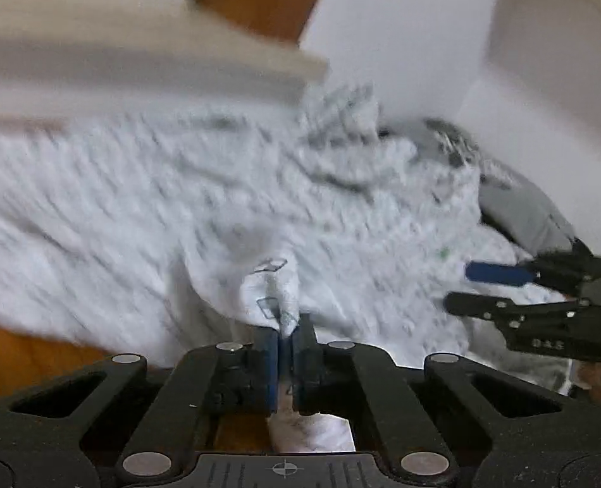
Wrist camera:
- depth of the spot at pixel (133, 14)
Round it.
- That's 32 cm.
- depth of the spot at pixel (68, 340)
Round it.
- That's 20 cm.
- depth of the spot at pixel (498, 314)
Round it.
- That's 30 cm.
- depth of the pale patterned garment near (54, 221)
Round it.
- That's 25 cm.
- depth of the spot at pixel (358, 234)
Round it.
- That's 41 cm.
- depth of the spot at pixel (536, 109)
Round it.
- That's 87 cm.
